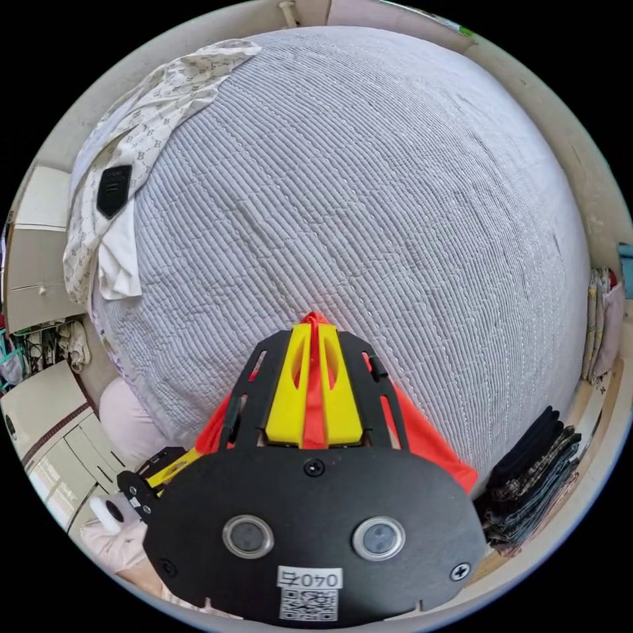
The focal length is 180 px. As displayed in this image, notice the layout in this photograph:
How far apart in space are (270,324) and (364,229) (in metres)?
0.136

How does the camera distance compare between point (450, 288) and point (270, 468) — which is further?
point (450, 288)

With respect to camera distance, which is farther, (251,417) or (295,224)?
(295,224)

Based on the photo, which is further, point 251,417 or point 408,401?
point 408,401

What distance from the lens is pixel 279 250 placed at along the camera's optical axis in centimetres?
17.0

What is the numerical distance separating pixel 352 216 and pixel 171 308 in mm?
221

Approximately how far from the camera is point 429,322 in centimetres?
19.0

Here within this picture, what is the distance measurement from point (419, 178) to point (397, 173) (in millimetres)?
31

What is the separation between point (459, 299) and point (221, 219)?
290 mm

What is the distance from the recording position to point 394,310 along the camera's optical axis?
0.186m

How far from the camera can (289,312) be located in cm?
18.0

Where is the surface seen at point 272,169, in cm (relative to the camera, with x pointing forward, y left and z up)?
(15.8, 4.4, 16.6)

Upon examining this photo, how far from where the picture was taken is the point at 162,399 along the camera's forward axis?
0.639 ft

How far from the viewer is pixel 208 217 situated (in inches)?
6.32

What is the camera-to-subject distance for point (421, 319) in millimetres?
189

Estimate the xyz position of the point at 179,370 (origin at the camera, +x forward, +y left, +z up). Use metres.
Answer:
(0.183, 0.160, -0.057)

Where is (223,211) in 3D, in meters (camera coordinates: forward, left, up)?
(0.161, 0.094, 0.117)

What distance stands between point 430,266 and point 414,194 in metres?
0.089

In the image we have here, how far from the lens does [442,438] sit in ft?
0.704

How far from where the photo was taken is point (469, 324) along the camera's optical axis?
0.633 feet

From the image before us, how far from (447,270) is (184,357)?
1.063 ft
